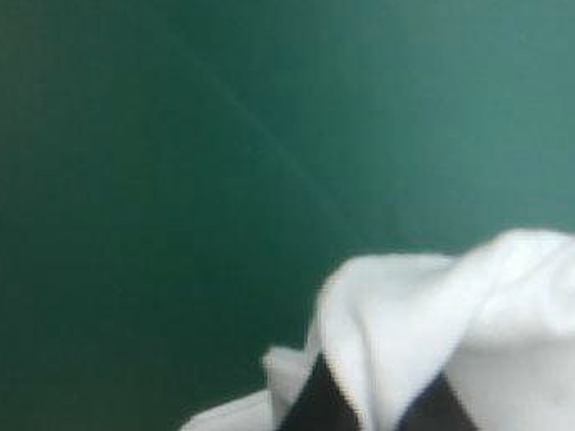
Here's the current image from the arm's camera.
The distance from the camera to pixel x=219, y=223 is 18.2 cm.
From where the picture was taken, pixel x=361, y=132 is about 18.0 cm away.
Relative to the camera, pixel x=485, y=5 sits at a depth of 17.9 cm.
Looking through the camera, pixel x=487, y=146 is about 17.4 cm away.
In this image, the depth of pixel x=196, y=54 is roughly 18.8 cm.
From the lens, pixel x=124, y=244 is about 18.4 cm away.
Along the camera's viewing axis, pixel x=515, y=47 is 17.6 cm out.
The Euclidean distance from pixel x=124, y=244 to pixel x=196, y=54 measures 4.5 cm.
